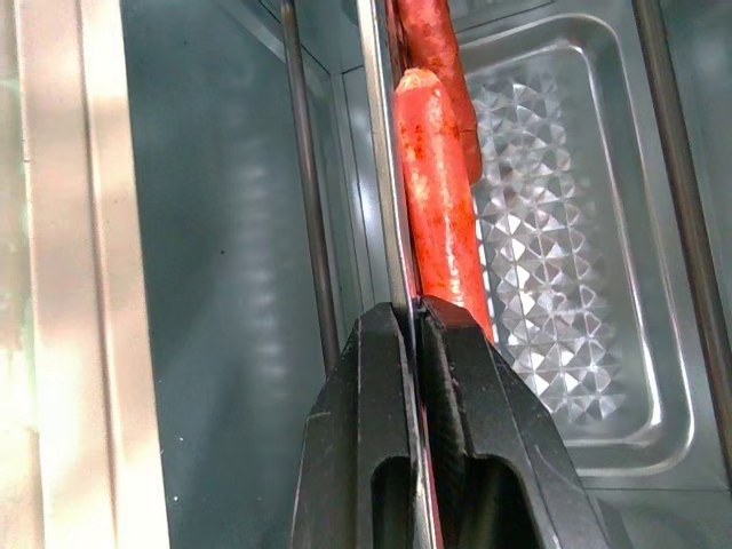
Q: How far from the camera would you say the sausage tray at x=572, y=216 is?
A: ~241 mm
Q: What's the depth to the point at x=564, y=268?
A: ~239 mm
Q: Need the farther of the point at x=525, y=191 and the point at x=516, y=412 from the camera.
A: the point at x=525, y=191
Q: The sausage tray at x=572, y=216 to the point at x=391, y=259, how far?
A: ~184 mm
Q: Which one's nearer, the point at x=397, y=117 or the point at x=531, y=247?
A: the point at x=397, y=117
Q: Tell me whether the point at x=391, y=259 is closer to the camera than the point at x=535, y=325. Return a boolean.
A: true
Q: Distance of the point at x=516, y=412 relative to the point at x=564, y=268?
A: ~198 mm
